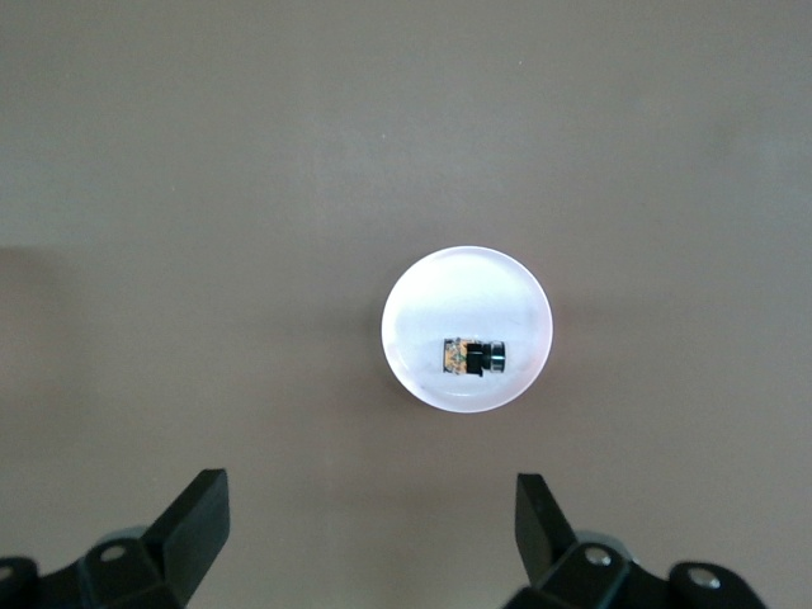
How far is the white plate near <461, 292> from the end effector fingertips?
Around 391 mm to the white plate near <461, 292>.
